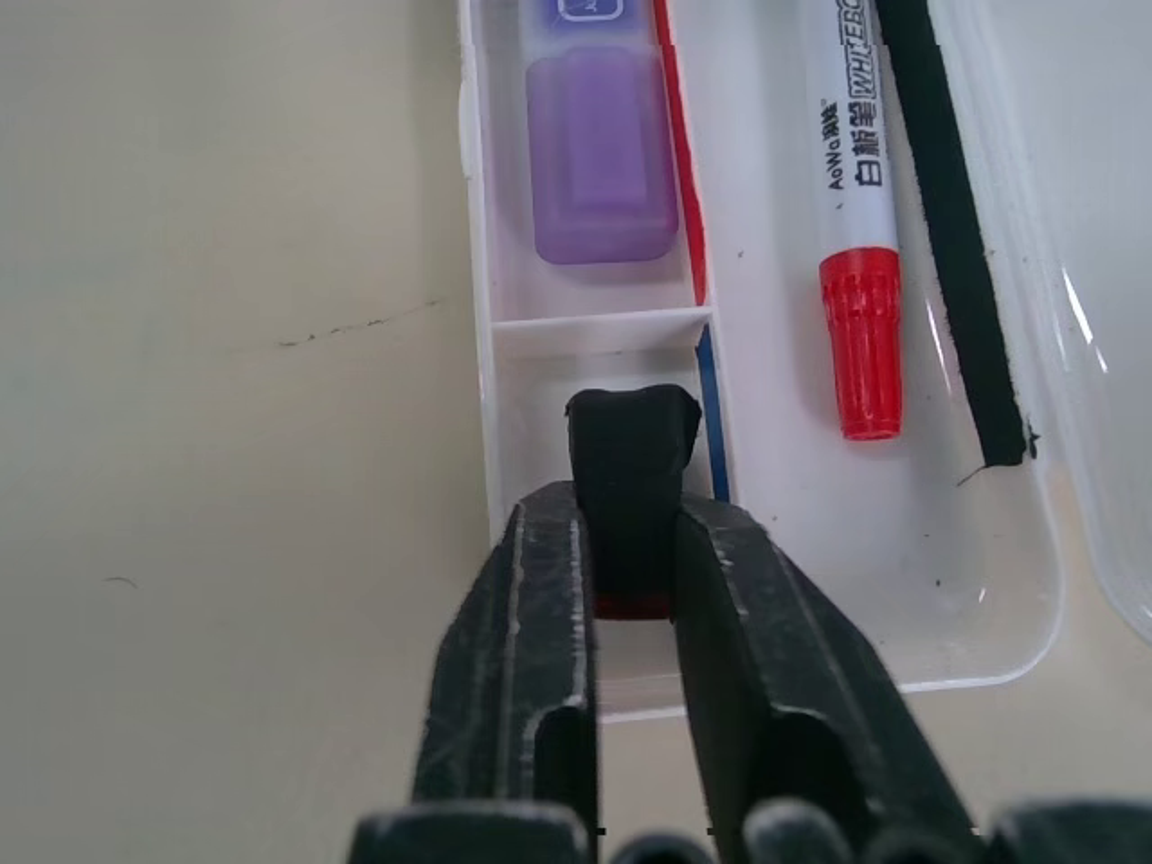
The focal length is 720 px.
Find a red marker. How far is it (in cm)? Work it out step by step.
Position in the image: (863, 236)
Edges: (821, 222), (894, 217)
Size in the image = sqrt((894 - 821)^2 + (222 - 217)^2) = 73 px
Actual size ≈ 1.2 cm
Depth = focal length * actual size / size in the image = 720 * 1.2 / 73 = 11.8 cm
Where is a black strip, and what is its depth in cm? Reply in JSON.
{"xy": [945, 236], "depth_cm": 12.4}
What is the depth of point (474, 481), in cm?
12.3
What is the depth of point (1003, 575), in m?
0.12
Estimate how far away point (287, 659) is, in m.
0.12
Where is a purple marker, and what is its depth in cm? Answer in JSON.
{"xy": [603, 152], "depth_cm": 12.1}
